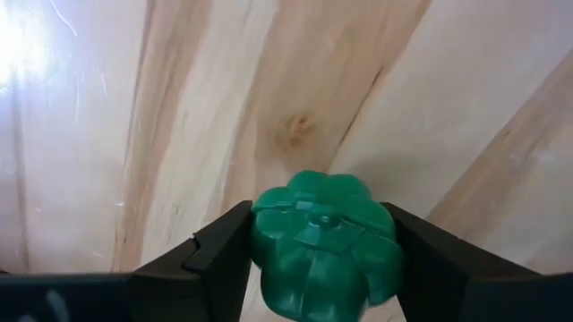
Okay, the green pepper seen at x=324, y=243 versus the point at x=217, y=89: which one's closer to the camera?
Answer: The green pepper seen at x=324, y=243.
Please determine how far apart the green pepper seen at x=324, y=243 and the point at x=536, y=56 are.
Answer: Roughly 9.9cm.
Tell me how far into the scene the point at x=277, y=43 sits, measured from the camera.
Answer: Roughly 11.1cm.
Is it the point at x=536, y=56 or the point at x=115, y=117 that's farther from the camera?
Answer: The point at x=115, y=117.
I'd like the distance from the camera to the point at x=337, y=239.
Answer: Roughly 8.0cm.
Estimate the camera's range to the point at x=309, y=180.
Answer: Roughly 9.8cm.
